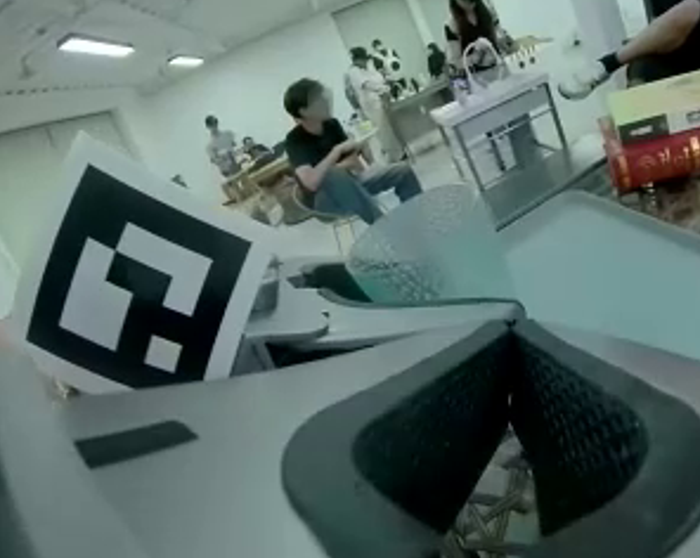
Which is further off, the spot at 502,154 or the spot at 422,206?
Options: the spot at 502,154 | the spot at 422,206
=> the spot at 502,154
Given 0.24 meters, is the spot at 608,251 nearer the camera than that?
Options: Yes | No
=> No
Does the spot at 299,65 or the spot at 653,166 sit farther from the camera?
Options: the spot at 299,65 | the spot at 653,166
=> the spot at 299,65
How far is the spot at 429,15 from me, looking through this camera?
Options: 1.13 meters | 4.05 meters | 2.14 meters | 7.69 meters
=> 4.05 meters
I need the actual distance from the spot at 502,154 to the spot at 299,65, not the on-screen one.
Options: 2.07 meters | 7.83 meters | 1.06 meters | 4.02 meters
=> 4.02 meters
